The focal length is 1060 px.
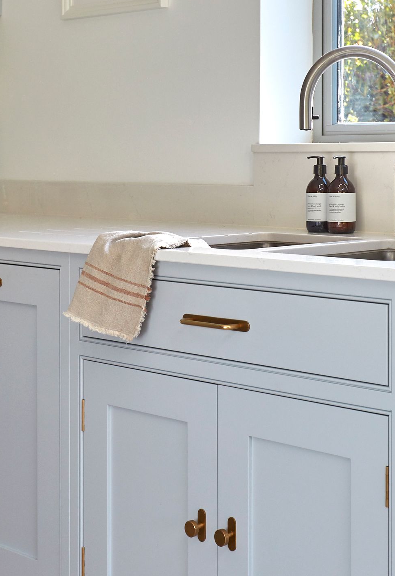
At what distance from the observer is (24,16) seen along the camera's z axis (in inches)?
123

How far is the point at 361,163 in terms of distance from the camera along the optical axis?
7.73ft

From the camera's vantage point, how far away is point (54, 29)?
3033 mm

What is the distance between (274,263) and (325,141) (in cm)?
103

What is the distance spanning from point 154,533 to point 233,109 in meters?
1.11

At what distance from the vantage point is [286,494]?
1.72m

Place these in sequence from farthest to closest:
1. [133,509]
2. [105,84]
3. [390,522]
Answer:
[105,84] → [133,509] → [390,522]

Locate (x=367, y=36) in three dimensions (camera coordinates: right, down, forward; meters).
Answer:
(0.41, -0.60, 2.55)

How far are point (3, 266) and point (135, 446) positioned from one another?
0.50 metres

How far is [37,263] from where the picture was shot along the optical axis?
6.96 ft

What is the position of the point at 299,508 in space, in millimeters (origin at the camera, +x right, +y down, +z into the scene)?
(161, 350, 1706)

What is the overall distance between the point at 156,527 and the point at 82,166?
1.35 metres

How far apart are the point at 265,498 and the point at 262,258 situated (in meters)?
0.40

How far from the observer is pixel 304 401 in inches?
66.2

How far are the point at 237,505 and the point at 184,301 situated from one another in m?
0.36

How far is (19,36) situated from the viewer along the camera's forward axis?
3148 mm

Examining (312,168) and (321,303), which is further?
(312,168)

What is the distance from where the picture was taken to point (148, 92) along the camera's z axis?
9.14 ft

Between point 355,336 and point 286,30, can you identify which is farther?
point 286,30

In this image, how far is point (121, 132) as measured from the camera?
2.87 m

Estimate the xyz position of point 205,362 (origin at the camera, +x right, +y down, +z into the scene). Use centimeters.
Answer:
(1, 13, 182)

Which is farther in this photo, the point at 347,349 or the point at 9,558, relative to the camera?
the point at 9,558

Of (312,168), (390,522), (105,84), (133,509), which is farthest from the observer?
(105,84)
